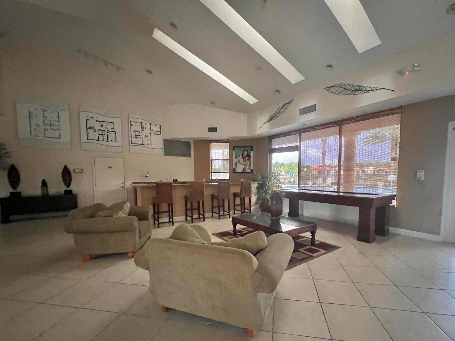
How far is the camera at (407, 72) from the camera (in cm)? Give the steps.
Opposite edges: (397, 73), (421, 64)
Actual size ≈ 48.4 cm
Size in pixels = sqrt((421 - 397)^2 + (73 - 64)^2) = 26 px
Focal length ≈ 190 px
Distance = focal length * actual size / size in pixels = 190 * 48.4 / 26 = 353.7 cm
